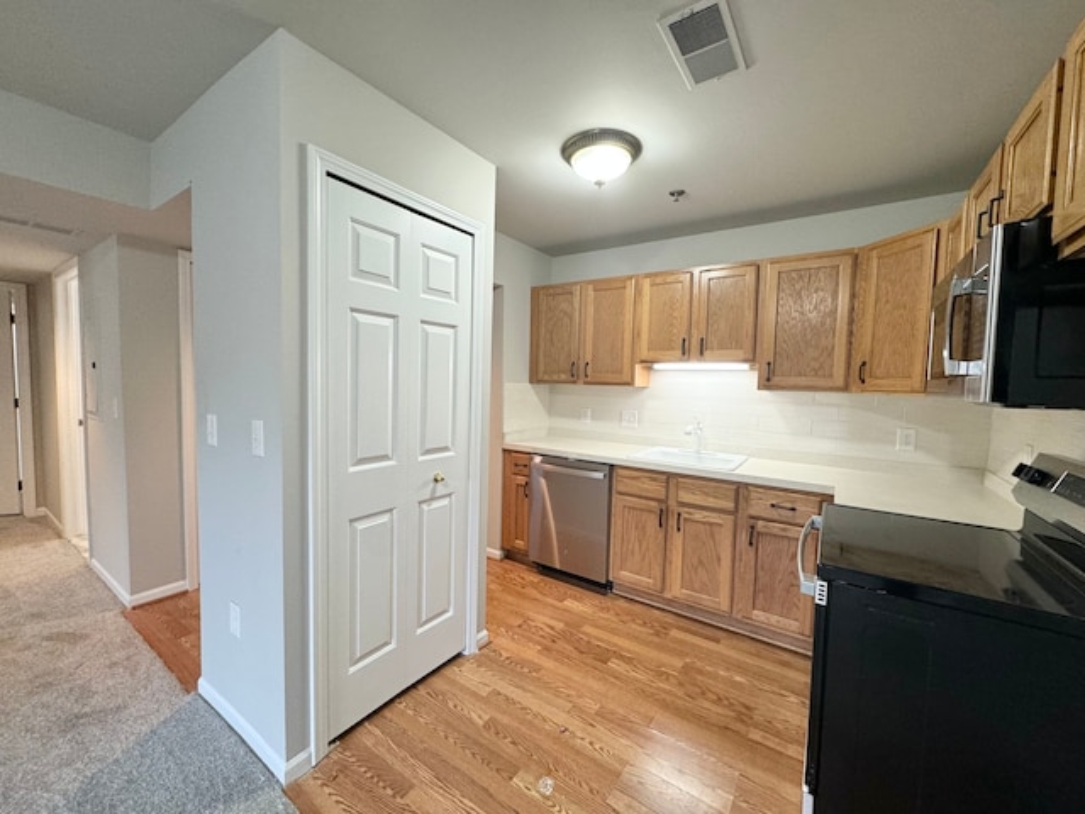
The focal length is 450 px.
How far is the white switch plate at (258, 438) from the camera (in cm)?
155.9
